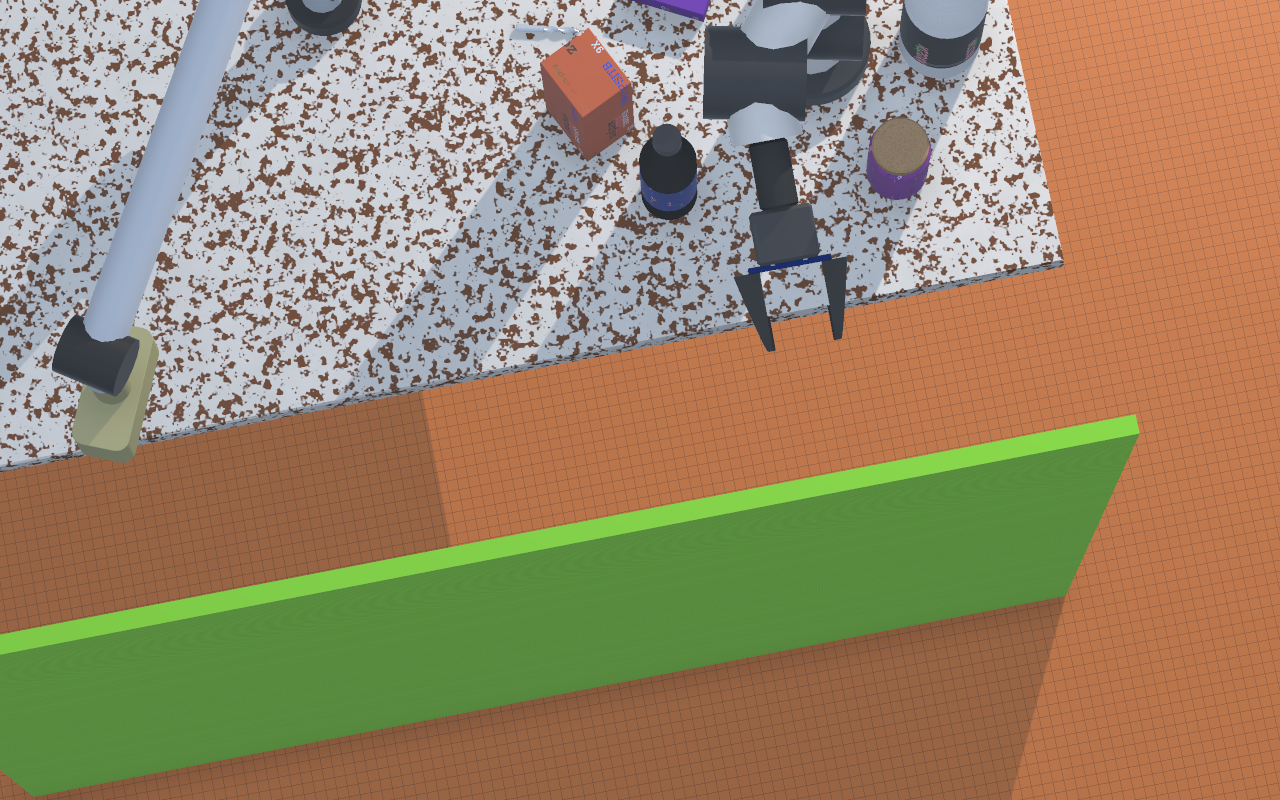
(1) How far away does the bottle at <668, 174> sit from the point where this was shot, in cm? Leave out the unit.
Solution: 486
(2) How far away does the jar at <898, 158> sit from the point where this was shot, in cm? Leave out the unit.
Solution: 491
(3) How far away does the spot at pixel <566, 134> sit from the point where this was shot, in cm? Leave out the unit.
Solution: 503
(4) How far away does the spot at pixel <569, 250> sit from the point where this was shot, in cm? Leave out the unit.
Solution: 501
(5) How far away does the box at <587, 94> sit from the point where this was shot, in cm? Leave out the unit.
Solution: 486
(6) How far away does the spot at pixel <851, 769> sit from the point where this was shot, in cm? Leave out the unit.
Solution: 570
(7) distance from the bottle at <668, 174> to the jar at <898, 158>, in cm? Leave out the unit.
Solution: 25
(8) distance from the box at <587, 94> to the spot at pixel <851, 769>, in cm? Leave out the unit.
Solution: 118
